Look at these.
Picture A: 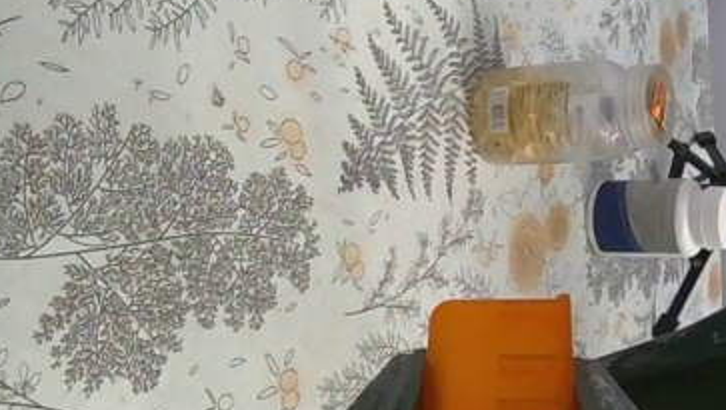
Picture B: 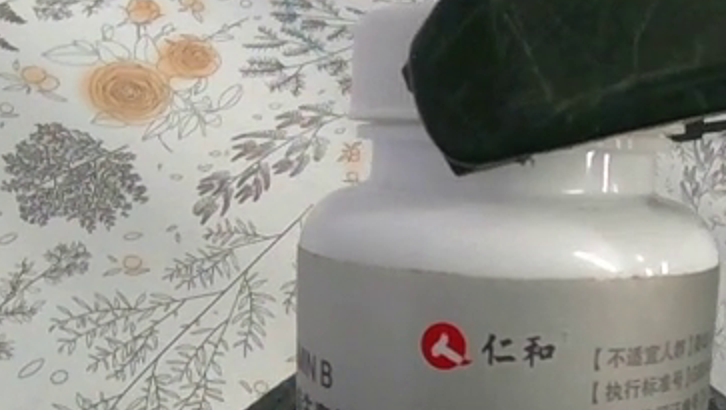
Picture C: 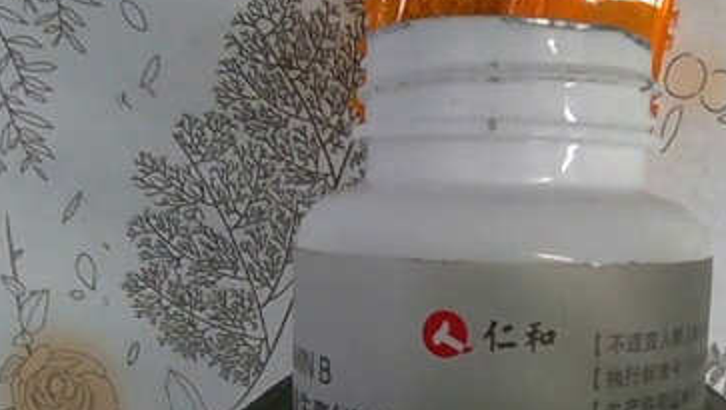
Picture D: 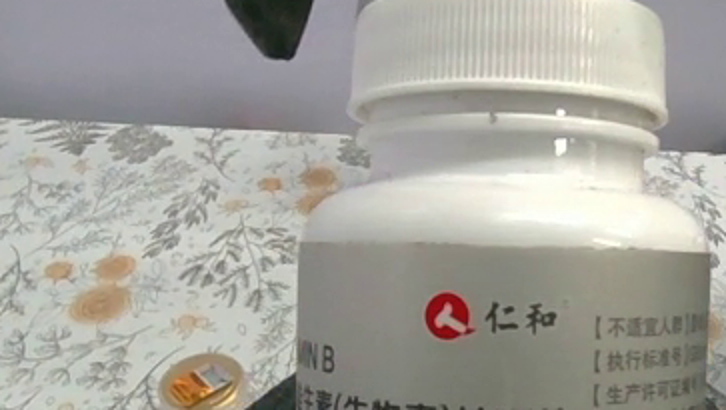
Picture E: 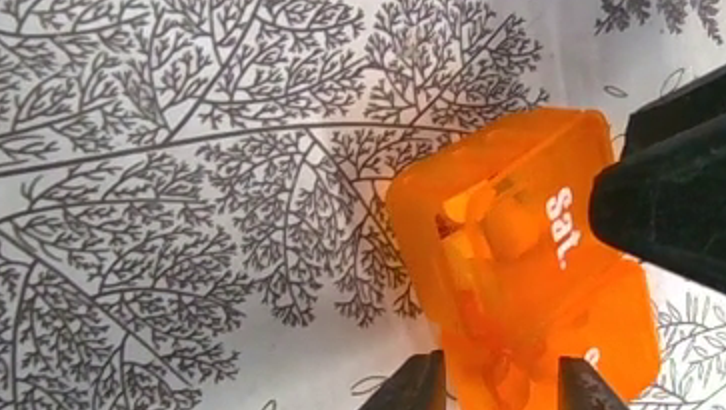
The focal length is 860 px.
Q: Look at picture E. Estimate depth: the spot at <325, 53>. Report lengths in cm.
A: 14.5 cm
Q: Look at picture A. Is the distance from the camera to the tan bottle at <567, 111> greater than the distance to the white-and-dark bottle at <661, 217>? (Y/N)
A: N
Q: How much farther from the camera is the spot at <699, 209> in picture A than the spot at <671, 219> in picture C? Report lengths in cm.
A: 41.4 cm
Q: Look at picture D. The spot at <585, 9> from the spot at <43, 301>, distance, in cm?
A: 59.6 cm
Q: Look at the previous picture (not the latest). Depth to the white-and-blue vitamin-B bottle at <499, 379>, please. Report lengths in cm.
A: 8.2 cm
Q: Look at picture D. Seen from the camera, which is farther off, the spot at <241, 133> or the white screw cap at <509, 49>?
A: the spot at <241, 133>
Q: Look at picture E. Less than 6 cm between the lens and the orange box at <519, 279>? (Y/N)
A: N
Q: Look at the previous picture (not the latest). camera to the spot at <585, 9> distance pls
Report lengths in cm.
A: 9.1 cm
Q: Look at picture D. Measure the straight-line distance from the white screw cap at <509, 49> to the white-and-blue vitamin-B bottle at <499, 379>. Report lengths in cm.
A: 3.4 cm
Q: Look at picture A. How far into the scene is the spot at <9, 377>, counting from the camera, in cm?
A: 25.7 cm
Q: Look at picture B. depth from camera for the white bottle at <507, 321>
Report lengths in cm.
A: 8.2 cm
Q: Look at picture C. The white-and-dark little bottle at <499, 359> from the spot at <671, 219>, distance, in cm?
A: 2.6 cm
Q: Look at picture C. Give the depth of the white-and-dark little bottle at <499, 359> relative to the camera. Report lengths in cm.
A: 8.1 cm
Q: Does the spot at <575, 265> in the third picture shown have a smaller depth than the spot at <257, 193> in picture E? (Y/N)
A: Y
